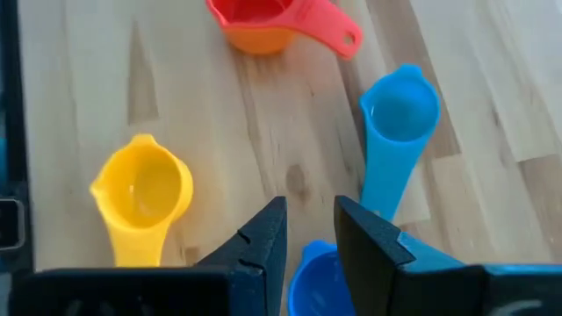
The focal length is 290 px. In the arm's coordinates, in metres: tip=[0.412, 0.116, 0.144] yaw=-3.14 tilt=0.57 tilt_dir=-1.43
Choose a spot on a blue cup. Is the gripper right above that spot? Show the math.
Blue cup: pixel (315, 274)
Where the gripper would land: (312, 213)
Gap right in the picture ≈ 0.002 m
Gap up in the picture ≈ -0.046 m
Picture right, in the arm's axes = (cos(yaw), sin(yaw)) = (cos(-3.14), sin(-3.14)) = (-1.000, -0.002)
Picture up, in the arm's axes = (-sin(yaw), cos(yaw)) = (0.002, -1.000)
Move = gap right × picture right + gap up × picture up = 0.002 × (-1.000, -0.002) + (-0.046) × (0.002, -1.000) = (-0.002, 0.046) m
Goal = tip + move = (0.412, 0.116) + (-0.002, 0.046) = (0.410, 0.162) m
Distance to move = √((-0.002)² + 0.046²) = 0.046 m
Lined up (within 0.02 m)? 0.046 ≥ 0.02, so no
